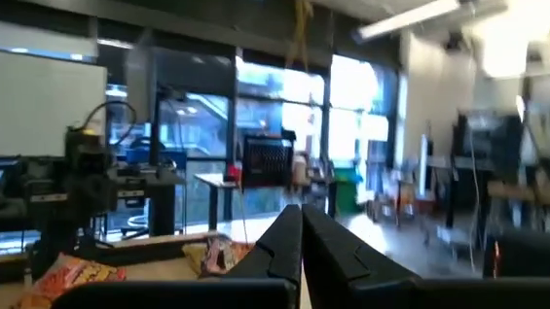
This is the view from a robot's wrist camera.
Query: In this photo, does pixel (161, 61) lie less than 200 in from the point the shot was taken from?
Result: yes
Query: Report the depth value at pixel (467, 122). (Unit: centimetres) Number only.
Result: 341.8
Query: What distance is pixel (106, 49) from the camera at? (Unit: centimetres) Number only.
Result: 318.8
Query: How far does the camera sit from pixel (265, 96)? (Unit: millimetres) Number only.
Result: 4167
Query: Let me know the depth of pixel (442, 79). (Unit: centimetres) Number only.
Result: 479.0
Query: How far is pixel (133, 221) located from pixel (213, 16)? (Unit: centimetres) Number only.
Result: 240.6
